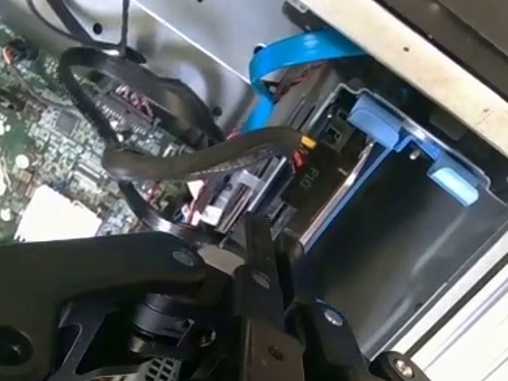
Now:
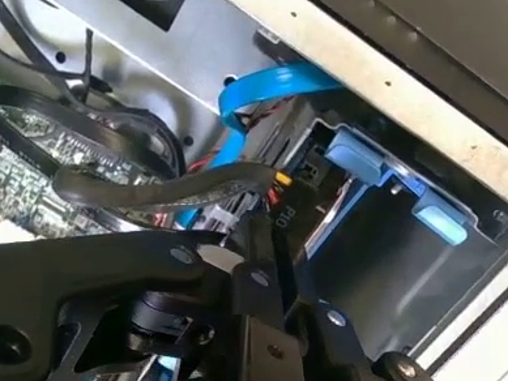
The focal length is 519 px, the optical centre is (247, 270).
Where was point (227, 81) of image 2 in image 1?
[257, 49]
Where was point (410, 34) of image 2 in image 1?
[432, 5]
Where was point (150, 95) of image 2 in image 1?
[183, 65]
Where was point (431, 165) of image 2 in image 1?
[446, 128]
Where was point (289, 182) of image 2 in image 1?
[314, 145]
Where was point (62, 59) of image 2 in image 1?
[98, 30]
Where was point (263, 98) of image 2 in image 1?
[290, 64]
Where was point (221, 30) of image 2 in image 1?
[252, 1]
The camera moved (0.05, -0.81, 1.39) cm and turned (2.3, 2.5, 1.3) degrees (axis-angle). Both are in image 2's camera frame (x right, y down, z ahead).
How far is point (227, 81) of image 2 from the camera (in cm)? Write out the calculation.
In image 1: (257, 49)
Lens distortion: small
Corrected for the turn = (257, 49) rotated by (-2.3, -2.5, -1.3) degrees = (230, 73)
Parallax in y = 73 - 81 = -8 px, too small to triangulate
Depth ≈ 19.6 cm
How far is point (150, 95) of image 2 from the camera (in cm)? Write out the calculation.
In image 1: (183, 65)
Lens distortion: small
Corrected for the turn = (183, 65) rotated by (-2.3, -2.5, -1.3) degrees = (157, 89)
Parallax in x = 157 - 150 = 7 px, too small to triangulate
Depth ≈ 28.4 cm
